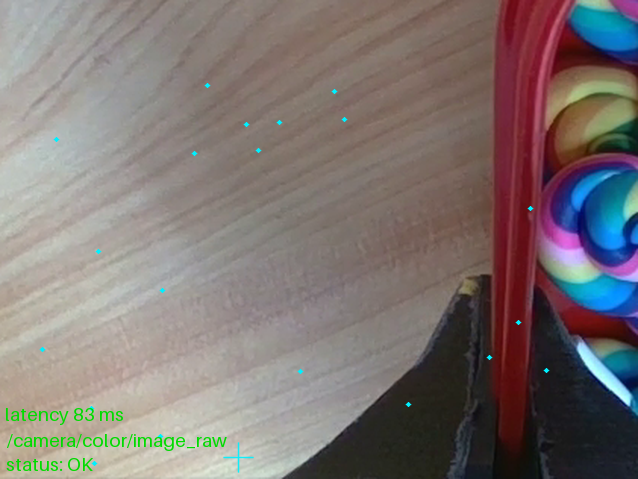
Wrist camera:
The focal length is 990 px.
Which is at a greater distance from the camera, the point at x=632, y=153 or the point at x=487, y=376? point at x=632, y=153
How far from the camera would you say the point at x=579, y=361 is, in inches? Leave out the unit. 4.2
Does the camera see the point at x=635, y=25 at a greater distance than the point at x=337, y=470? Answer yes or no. yes
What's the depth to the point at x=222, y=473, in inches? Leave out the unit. 7.5
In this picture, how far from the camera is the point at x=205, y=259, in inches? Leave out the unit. 6.6
